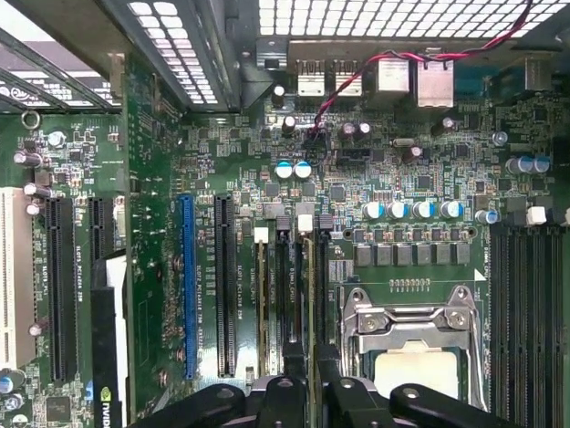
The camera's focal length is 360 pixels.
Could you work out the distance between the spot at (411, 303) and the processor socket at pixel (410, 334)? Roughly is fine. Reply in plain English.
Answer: The Euclidean distance from the spot at (411, 303) to the processor socket at pixel (410, 334) measures 16 millimeters.
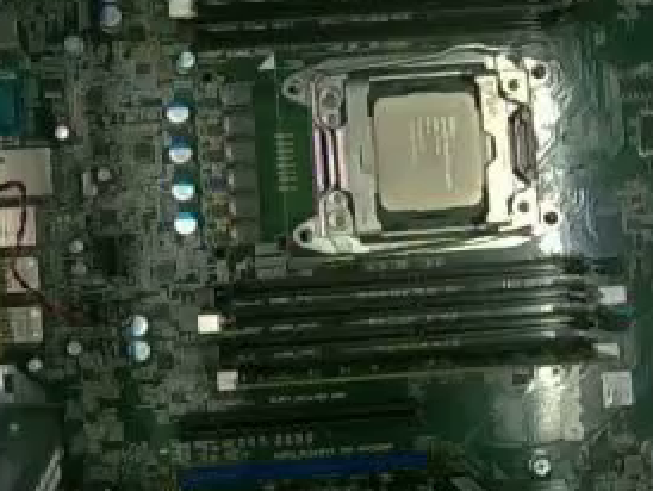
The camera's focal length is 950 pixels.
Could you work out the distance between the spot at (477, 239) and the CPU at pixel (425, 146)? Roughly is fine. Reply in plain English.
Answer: The Euclidean distance from the spot at (477, 239) to the CPU at pixel (425, 146) measures 41 millimeters.
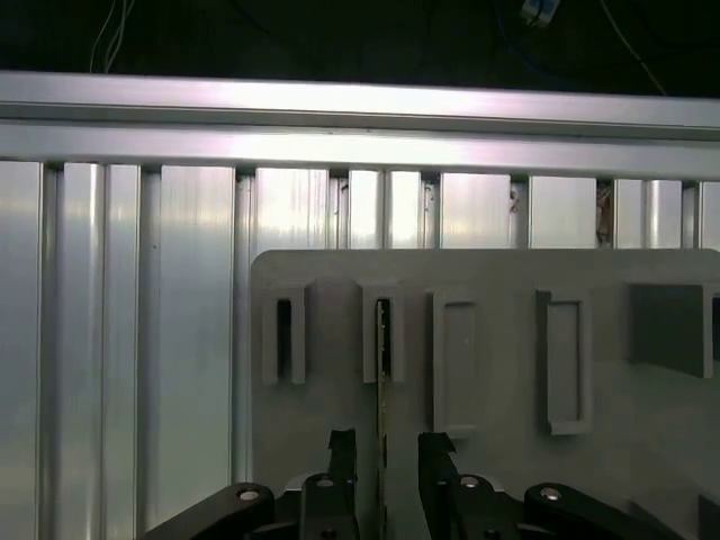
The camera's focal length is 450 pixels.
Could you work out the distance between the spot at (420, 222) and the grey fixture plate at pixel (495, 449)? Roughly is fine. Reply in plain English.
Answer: The Euclidean distance from the spot at (420, 222) to the grey fixture plate at pixel (495, 449) measures 102 millimeters.
